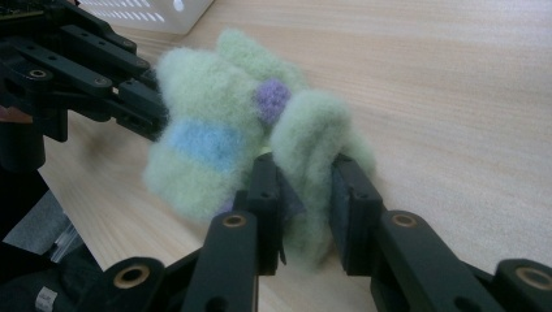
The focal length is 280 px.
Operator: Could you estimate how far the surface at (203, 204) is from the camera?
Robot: 9.4 cm
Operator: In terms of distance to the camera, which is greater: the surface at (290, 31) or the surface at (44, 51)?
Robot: The surface at (290, 31)
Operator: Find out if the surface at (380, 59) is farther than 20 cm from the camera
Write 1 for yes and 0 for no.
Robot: 0
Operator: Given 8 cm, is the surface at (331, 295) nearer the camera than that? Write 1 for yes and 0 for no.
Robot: 0
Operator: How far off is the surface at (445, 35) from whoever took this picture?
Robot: 13.5 cm
